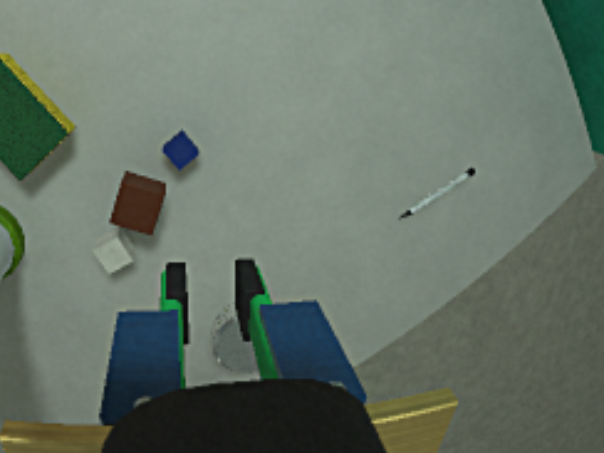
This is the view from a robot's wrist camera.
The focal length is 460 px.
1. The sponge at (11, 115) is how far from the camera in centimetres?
34.4
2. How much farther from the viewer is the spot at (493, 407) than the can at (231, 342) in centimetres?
169.4
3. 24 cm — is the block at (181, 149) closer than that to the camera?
no
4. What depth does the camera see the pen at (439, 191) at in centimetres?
52.6
